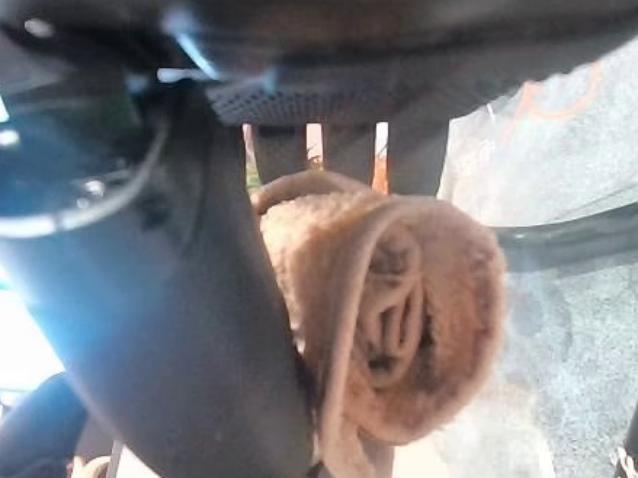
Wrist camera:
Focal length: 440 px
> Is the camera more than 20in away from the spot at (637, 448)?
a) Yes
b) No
b
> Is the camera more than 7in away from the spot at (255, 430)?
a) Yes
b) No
b
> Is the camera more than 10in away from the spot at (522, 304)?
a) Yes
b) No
a
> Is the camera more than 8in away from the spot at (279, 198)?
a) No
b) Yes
a
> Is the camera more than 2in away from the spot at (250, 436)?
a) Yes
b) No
a
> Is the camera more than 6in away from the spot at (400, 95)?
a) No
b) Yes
a
